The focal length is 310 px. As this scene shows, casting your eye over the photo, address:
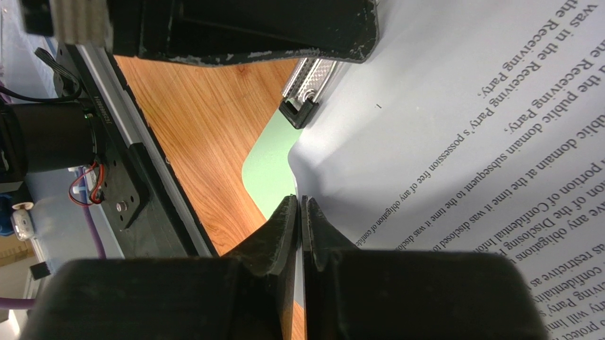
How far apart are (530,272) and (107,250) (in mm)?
407

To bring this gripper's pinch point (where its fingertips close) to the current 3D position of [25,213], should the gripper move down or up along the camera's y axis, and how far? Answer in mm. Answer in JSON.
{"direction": "down", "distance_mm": 67}

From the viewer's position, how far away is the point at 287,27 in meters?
0.087

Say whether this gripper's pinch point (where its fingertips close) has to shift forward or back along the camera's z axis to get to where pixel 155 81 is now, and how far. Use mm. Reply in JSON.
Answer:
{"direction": "forward", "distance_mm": 86}

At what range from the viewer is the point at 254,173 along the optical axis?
0.592 ft

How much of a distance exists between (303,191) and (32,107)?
10.35 inches

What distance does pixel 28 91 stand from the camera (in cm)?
43.1

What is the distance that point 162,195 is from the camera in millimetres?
265

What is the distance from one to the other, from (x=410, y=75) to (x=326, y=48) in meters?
0.036

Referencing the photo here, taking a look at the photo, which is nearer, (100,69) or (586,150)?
(586,150)

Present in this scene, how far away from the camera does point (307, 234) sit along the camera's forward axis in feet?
0.315

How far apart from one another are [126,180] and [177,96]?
0.107m

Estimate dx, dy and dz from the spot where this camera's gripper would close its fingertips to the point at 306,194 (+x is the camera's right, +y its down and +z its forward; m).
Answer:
(0.005, -0.004, 0.007)

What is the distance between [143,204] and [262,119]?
0.169m

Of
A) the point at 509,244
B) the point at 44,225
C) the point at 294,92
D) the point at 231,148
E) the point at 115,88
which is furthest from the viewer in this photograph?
the point at 44,225

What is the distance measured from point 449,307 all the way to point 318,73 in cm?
11.9

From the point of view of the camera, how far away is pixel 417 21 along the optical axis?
0.108 m

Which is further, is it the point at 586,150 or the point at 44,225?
the point at 44,225

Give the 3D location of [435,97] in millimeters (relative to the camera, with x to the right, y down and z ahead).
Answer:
(50, -26, 111)

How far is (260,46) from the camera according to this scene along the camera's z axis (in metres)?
0.082

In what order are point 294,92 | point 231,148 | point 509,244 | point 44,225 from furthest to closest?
point 44,225
point 231,148
point 294,92
point 509,244

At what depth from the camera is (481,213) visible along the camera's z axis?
11.0 centimetres

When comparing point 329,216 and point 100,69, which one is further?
point 100,69

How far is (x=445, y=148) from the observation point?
11.3 cm

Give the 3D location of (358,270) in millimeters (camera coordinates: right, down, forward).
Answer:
(7, 11, 33)

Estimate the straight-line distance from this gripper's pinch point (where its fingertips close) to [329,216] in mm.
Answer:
18

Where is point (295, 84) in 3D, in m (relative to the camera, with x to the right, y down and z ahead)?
(-0.001, -0.040, 0.143)
